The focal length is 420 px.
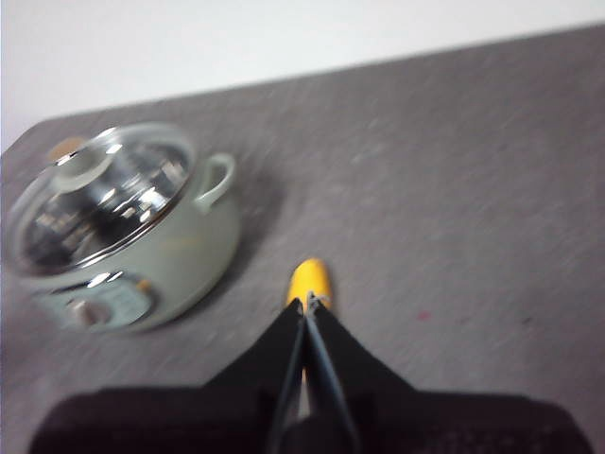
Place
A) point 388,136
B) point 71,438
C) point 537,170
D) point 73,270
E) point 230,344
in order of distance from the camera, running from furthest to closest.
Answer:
point 388,136 > point 537,170 > point 230,344 > point 73,270 > point 71,438

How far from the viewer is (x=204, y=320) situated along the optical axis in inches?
19.00

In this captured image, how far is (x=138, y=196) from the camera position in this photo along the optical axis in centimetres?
55.1

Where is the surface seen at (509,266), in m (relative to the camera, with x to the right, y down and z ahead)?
(0.196, 0.040, 0.419)

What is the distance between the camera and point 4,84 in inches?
37.88

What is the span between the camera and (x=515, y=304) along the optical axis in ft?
1.288

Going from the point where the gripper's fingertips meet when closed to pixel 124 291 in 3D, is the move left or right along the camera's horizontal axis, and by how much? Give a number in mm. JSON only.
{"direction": "left", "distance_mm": 179}

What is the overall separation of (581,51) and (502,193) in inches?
11.91

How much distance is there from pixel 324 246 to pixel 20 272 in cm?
31.7

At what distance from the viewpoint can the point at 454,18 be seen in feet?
2.245

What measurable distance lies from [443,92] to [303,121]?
219mm

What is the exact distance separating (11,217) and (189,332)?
0.247 meters

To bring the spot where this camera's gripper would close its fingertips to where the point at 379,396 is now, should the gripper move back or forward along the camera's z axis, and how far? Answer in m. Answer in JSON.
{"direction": "back", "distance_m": 0.075}

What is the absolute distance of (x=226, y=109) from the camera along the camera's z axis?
79.9 centimetres

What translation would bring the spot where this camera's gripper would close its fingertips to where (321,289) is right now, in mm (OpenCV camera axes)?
(12, 40, 302)

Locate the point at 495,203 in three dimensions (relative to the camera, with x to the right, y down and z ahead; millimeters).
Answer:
(206, -24, 474)

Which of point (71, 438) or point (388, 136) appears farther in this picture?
point (388, 136)

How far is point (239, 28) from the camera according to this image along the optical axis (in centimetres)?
77.2

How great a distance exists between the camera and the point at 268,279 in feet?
1.628

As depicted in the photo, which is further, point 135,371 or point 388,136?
point 388,136

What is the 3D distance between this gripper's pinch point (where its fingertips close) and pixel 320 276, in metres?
0.315

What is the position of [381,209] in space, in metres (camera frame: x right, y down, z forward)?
(0.087, -0.020, 0.518)

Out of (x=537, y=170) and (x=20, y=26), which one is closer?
(x=537, y=170)

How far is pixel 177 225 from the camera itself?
1.383 feet

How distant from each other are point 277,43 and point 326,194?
372 millimetres

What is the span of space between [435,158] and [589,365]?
295mm

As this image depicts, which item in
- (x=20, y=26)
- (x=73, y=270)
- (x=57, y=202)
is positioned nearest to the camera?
(x=73, y=270)
